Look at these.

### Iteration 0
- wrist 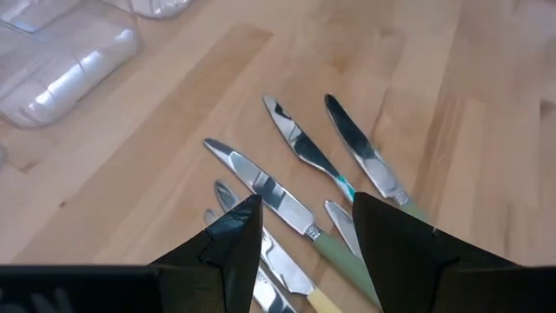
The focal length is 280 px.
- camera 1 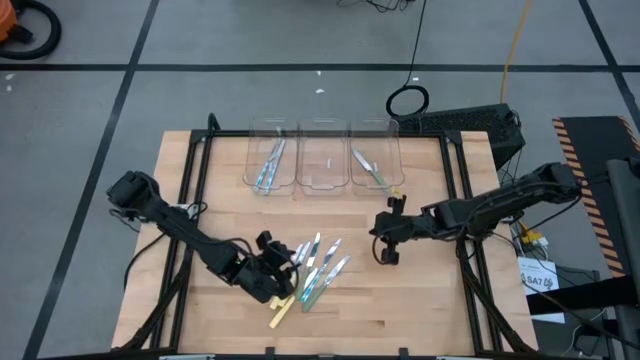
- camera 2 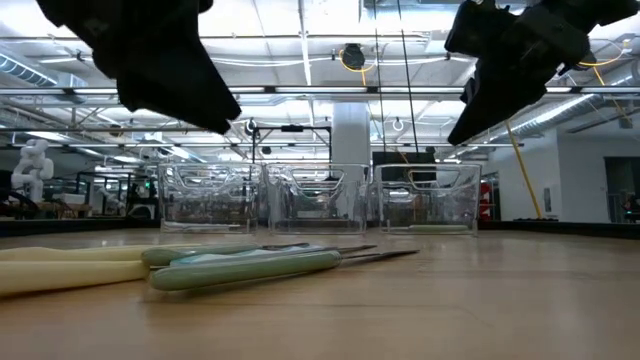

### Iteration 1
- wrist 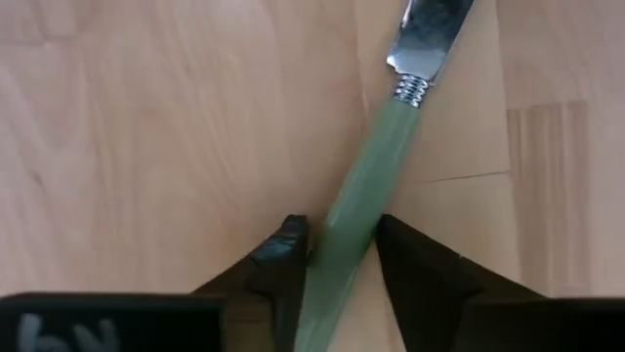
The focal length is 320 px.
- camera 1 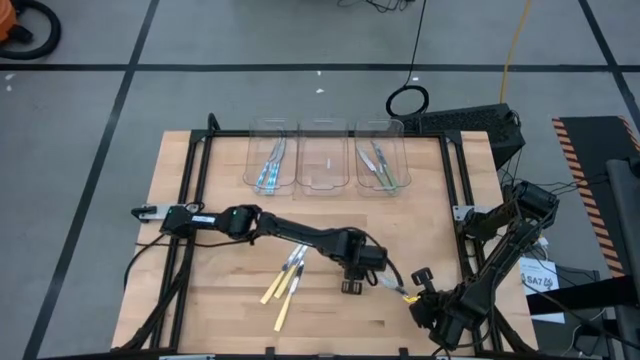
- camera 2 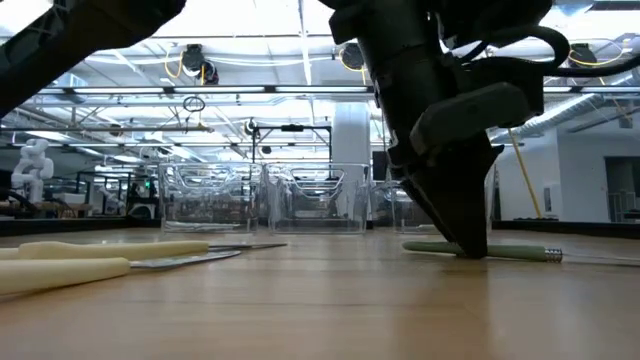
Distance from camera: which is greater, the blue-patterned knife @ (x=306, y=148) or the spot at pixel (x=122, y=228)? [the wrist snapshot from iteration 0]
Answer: blue-patterned knife @ (x=306, y=148)
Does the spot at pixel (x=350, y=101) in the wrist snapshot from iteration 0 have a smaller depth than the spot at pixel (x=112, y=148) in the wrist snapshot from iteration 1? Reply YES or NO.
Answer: NO
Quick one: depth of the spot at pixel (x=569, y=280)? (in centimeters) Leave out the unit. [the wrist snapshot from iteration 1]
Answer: 10.2
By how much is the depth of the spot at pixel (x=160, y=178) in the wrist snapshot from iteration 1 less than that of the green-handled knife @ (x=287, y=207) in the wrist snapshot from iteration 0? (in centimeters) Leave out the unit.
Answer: 10.5
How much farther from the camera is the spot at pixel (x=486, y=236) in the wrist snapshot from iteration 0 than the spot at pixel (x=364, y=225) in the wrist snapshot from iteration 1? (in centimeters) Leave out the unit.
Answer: 10.8
